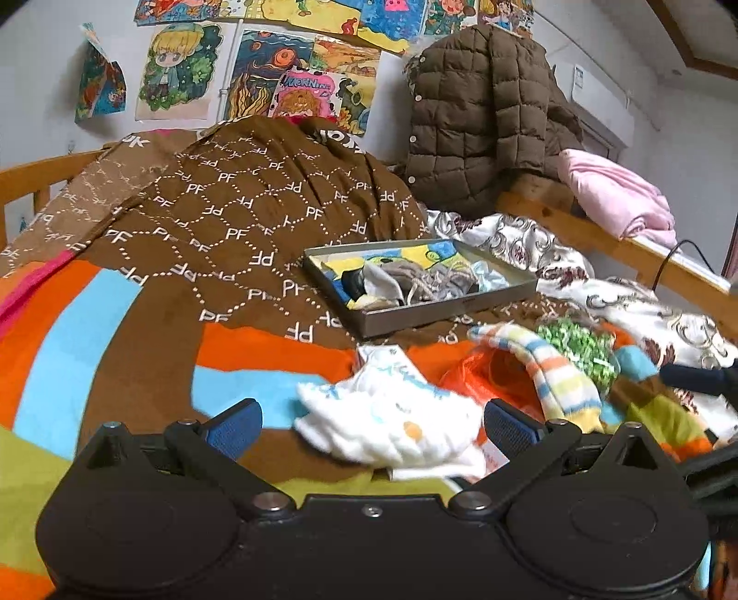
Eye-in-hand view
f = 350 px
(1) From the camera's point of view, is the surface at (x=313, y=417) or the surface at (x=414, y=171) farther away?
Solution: the surface at (x=414, y=171)
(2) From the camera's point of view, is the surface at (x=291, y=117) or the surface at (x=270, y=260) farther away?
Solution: the surface at (x=291, y=117)
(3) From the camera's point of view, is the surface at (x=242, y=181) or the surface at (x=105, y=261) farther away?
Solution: the surface at (x=242, y=181)
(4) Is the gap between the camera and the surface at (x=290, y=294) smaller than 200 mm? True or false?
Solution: false
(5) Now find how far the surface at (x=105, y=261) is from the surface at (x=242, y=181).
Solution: roughly 387 mm
